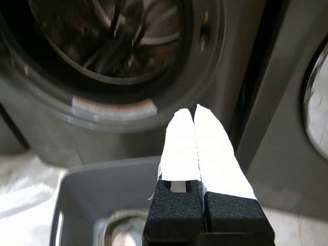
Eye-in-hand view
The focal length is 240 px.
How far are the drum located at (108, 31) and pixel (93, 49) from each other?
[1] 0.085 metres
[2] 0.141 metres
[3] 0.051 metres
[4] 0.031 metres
[2] 0.141 metres
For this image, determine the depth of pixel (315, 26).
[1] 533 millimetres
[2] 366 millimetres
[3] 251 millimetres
[2] 366 millimetres
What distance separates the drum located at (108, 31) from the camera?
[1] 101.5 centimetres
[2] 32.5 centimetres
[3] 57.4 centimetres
[1] 101.5 centimetres
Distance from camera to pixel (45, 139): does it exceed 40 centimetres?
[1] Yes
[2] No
[1] Yes
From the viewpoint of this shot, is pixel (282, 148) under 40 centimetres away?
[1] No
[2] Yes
[1] No
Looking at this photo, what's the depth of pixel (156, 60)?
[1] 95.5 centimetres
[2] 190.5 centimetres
[1] 95.5 centimetres
